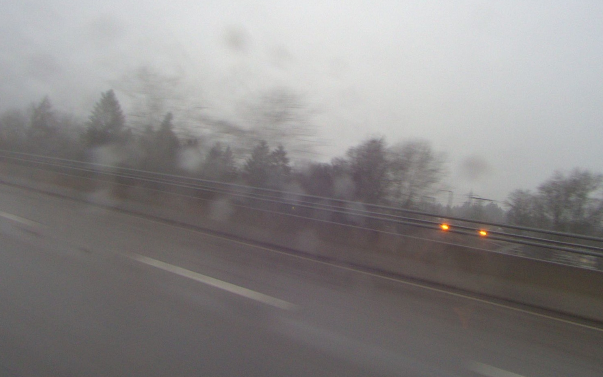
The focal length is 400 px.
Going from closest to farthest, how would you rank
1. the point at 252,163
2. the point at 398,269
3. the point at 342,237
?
the point at 398,269 < the point at 342,237 < the point at 252,163

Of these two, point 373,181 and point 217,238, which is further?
point 373,181

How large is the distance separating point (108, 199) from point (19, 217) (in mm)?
4655

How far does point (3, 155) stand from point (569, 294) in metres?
30.6

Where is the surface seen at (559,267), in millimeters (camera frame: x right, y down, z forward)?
(4506, 1329, 6990)

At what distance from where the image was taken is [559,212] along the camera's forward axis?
78.4 meters

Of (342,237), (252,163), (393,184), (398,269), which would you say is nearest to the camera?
(398,269)

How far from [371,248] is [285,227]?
2290 mm

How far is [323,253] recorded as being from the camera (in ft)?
30.1

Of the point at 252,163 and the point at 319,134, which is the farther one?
the point at 319,134

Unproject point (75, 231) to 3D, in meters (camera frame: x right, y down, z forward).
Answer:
(-4.65, 0.85, 8.30)

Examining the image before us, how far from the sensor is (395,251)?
27.9 ft

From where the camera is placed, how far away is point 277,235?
9.95 metres

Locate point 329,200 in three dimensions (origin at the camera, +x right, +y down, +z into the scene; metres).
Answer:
(0.66, 0.27, 9.60)

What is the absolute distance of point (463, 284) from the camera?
7.56 meters

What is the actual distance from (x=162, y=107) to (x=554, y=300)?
72.7 ft

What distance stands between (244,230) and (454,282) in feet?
17.4

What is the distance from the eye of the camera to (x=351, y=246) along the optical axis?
8970 mm

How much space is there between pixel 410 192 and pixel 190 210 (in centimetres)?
4135

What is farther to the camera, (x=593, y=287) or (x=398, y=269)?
(x=398, y=269)

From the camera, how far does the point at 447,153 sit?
48862 mm

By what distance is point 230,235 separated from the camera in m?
10.5

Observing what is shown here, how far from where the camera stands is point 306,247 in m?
9.42
